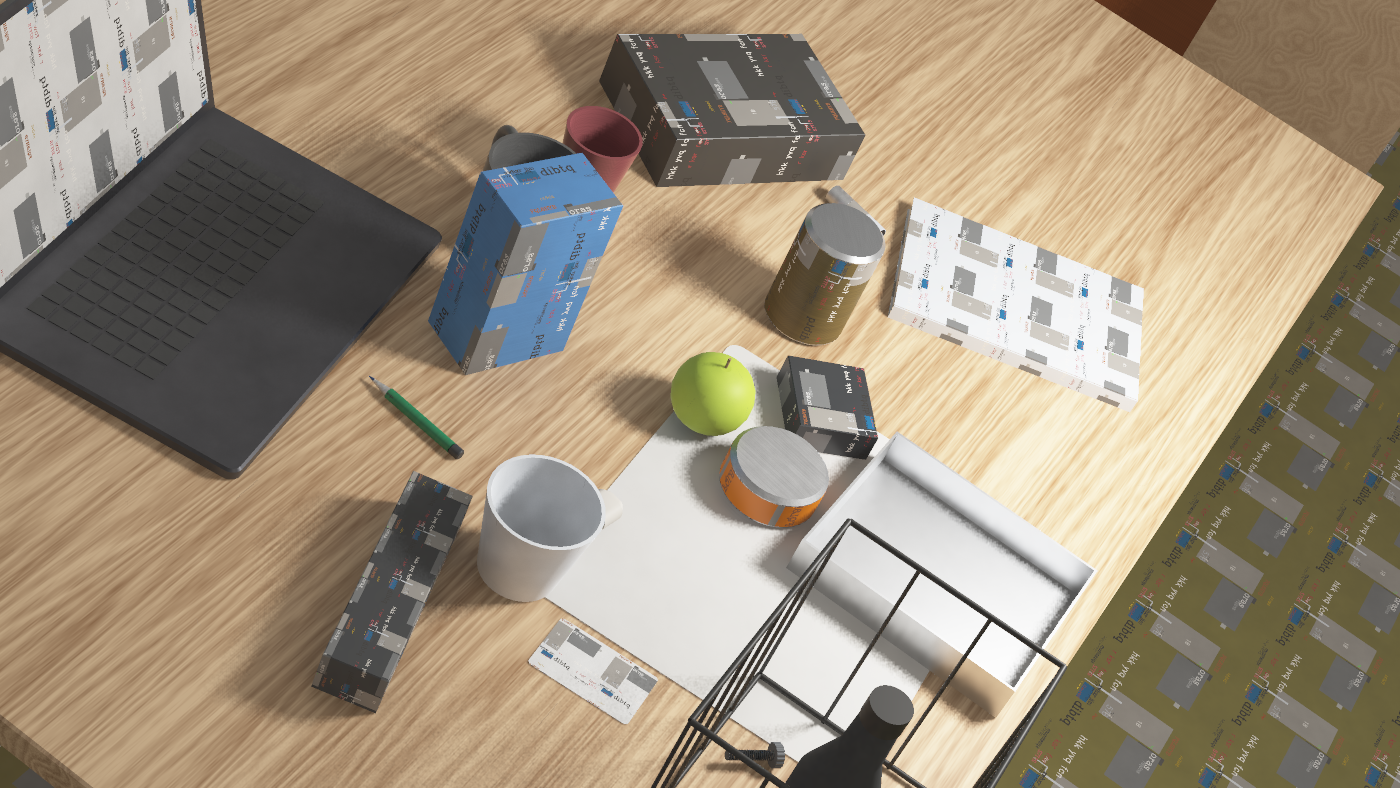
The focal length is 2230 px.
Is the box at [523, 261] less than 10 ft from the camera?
Yes
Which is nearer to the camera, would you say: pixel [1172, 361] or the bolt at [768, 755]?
The bolt at [768, 755]
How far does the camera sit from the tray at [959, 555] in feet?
Approx. 6.1 ft
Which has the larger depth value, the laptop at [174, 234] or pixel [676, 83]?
Pixel [676, 83]
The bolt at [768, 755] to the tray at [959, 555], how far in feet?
Approx. 1.0 ft
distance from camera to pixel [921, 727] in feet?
Approx. 5.6 ft
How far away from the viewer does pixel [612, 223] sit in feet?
Approx. 5.8 ft
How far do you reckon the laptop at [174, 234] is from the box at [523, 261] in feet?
Approx. 1.0 ft
